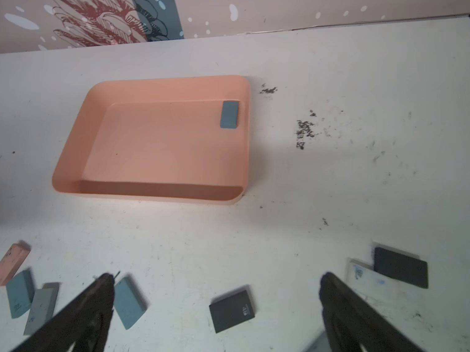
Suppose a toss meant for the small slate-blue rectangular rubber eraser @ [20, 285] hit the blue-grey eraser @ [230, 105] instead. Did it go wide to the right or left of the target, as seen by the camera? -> right
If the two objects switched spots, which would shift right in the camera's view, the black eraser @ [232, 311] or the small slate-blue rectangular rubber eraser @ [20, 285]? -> the small slate-blue rectangular rubber eraser
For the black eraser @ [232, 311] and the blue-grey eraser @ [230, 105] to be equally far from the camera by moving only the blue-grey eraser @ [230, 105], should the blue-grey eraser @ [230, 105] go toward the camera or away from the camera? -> toward the camera
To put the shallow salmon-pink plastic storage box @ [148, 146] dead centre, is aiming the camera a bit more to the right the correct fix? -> no
